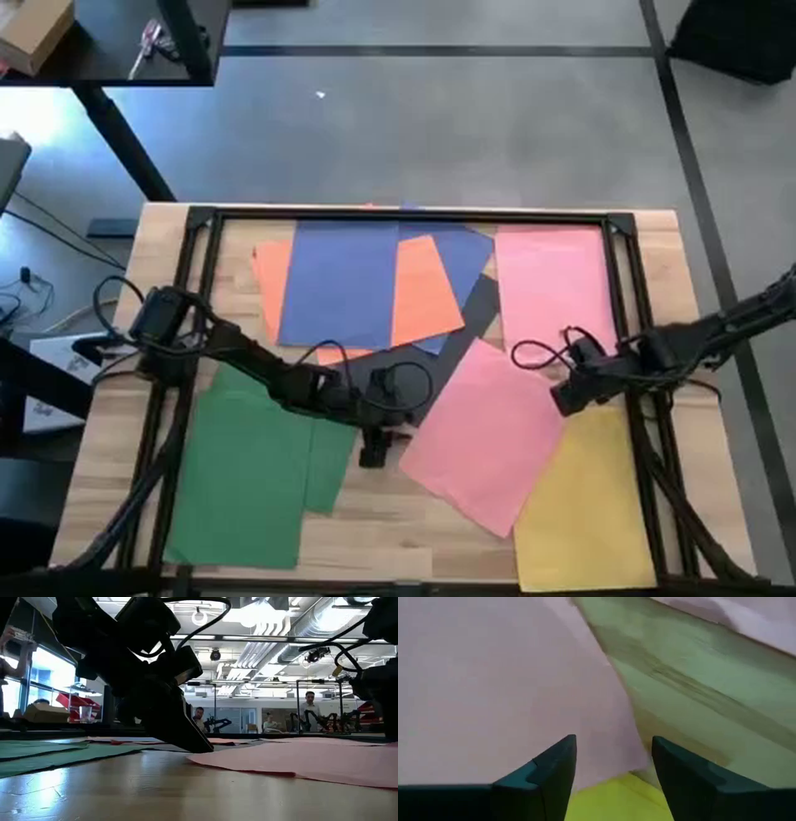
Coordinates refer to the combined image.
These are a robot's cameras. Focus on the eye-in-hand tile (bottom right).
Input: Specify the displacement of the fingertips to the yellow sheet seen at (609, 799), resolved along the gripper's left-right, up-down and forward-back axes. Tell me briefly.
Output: 0.002 m left, 0.047 m down and 0.009 m forward in the gripper frame.
